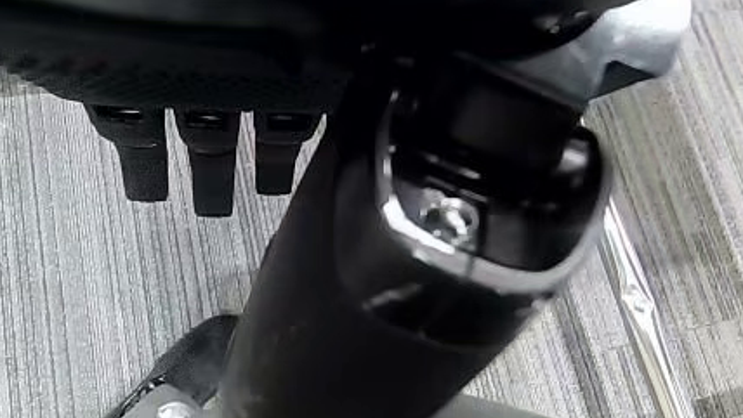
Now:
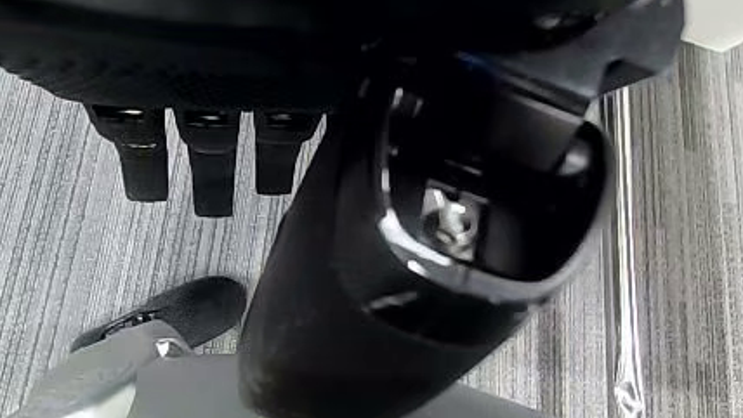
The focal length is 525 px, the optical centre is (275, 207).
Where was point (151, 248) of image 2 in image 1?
[141, 311]
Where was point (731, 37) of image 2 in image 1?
out of view
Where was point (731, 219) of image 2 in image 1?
[678, 86]
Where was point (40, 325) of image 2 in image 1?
out of view
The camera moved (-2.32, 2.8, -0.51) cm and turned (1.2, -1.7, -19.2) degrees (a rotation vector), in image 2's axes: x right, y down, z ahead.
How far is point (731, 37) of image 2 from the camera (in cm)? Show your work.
Match in image 1: out of view, so can't triangulate
Depth ≈ 77.1 cm
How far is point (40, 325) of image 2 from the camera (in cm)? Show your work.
Match in image 1: out of view, so can't triangulate
Depth ≈ 52.7 cm
